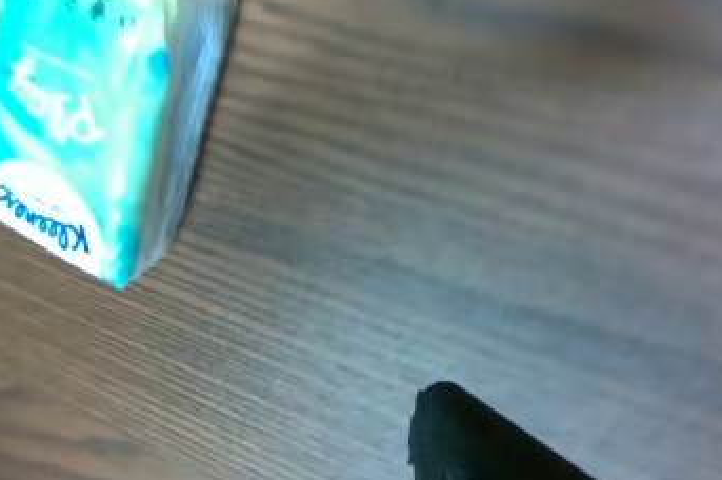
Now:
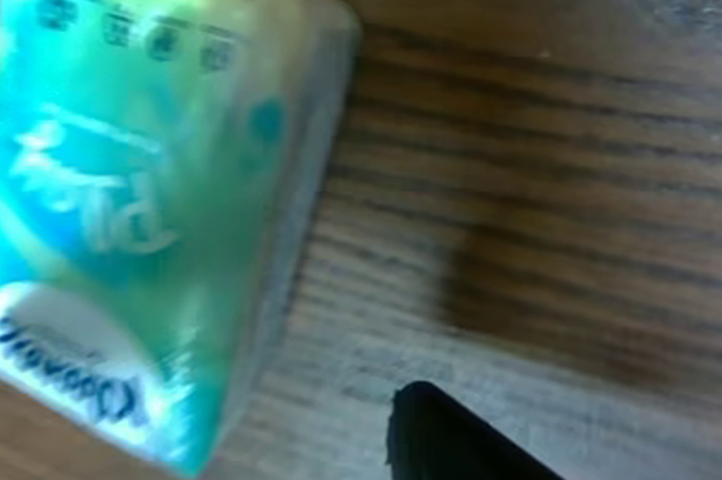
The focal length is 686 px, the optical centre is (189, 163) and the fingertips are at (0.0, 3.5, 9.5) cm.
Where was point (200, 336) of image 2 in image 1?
[122, 197]
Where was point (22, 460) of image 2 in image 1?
[22, 293]
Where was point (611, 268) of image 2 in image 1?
[391, 166]
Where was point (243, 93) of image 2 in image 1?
[142, 45]
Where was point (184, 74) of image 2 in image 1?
[109, 31]
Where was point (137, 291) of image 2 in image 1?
[83, 168]
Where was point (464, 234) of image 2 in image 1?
[305, 140]
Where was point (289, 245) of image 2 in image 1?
[189, 142]
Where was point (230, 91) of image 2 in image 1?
[134, 43]
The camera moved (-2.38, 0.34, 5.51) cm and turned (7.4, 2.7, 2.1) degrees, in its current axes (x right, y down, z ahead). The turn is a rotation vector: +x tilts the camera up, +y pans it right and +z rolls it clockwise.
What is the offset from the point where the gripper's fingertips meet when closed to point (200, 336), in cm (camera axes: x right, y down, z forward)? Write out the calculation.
Match in image 1: (122, 197)
Lens distortion: small
Corrected for the turn = (122, 197) rotated by (-7.4, -2.7, -2.1) degrees = (91, 290)
Parallax in x = 91 - 200 = -109 px
Pixels from centre = 91 - 189 = -98 px
Depth = (focal length · move right - pixels from centre · move ahead) / parallax = (686 · (-2.38) - (-98) · 5.51) / (-109) = (-1632.68 - (-539.98)) / (-109) = -1092.7 / (-109) = 10.0 cm
Right of the camera = (x - centre x) · depth / focal length = (200 - 189) · 10.0 / 686 = 0.2 cm
Down from the camera = (y - centre y) · depth / focal length = (336 - 163) · 10.0 / 686 = 2.5 cm
Offset = (right, down, depth) - fingertips = (0.2, 2.5, 10.0) - (0.0, 3.5, 9.5) = (0.2, -1.0, 0.5) cm
Between the fingers? maybe
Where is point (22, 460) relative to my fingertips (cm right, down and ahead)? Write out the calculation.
Match in image 1: (22, 293)
Lens distortion: small
Corrected for the turn = (22, 293) rotated by (-7.4, -2.7, -2.1) degrees = (-12, 397)
Parallax in y = 397 - 460 = -63 px
Pixels from centre = 397 - 163 = 234 px
Depth = (focal length · move down - pixels from centre · move ahead) / parallax = (686 · 0.34 - 234 · 5.51) / (-63) = (233.24 - 1289.34) / (-63) = -1056.1 / (-63) = 16.8 cm
Right of the camera = (x - centre x) · depth / focal length = (22 - 189) · 16.8 / 686 = -4.1 cm
Down from the camera = (y - centre y) · depth / focal length = (460 - 163) · 16.8 / 686 = 7.3 cm
Offset = (right, down, depth) - fingertips = (-4.1, 7.3, 16.8) - (0.0, 3.5, 9.5) = (-4.1, 3.8, 7.3) cm
Between the fingers? no
